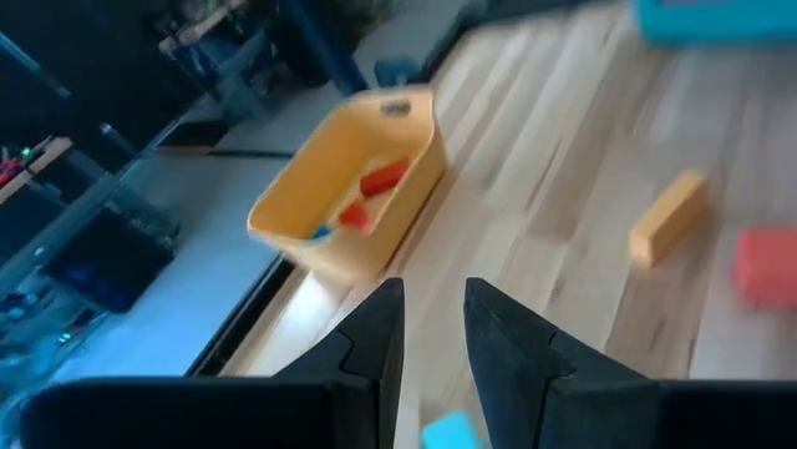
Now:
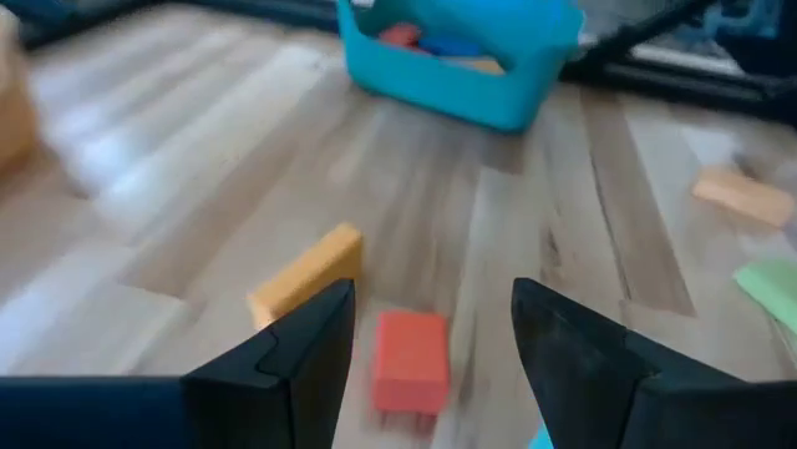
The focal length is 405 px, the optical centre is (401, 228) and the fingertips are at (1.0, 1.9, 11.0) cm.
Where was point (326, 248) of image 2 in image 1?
[677, 192]
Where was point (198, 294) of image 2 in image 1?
[578, 239]
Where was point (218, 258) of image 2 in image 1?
[585, 213]
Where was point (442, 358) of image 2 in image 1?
out of view
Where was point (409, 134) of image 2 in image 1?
[721, 72]
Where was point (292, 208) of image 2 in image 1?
[629, 167]
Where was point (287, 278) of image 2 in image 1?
[654, 217]
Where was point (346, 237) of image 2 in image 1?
[692, 180]
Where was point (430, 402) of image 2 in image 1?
out of view
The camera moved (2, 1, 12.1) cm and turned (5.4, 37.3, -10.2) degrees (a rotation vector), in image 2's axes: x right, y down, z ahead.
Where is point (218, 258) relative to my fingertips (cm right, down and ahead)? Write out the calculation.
In image 1: (585, 213)
Lens distortion: small
With the camera's turn undone = (585, 213) rotated by (-5.4, -37.3, 10.2) degrees = (306, 260)
Shift in x = 306 - 218 = 88 px
Pixels from centre = 306 - 401 = -95 px
Depth = (focal length × move right - pixels from centre × move ahead) / shift = (405 × 2 - (-95) × 12.1) / 88 = (810 - (-1149.5)) / 88 = 1959.5 / 88 = 22.3 cm
Right of the camera = (x - centre x) × depth / focal length = (218 - 401) × 22.3 / 405 = -10.1 cm
Down from the camera = (y - centre y) × depth / focal length = (258 - 228) × 22.3 / 405 = 1.7 cm
From the fingertips = (right, down, depth) - fingertips = (-10.1, 1.7, 22.3) - (1.0, 1.9, 11.0) = (-11.1, -0.2, 11.3) cm
Between the fingers? no
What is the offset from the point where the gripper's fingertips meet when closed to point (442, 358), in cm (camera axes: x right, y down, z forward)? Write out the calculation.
In image 1: out of view, so can't triangulate
Depth ≈ 15.7 cm
Right of the camera = (x - centre x) × depth / focal length = (442 - 401) × 15.7 / 405 = 1.6 cm
Down from the camera = (y - centre y) × depth / focal length = (358 - 228) × 15.7 / 405 = 5.0 cm
From the fingertips = (right, down, depth) - fingertips = (1.6, 5.0, 15.7) - (1.0, 1.9, 11.0) = (0.6, 3.1, 4.7) cm
Between the fingers? no
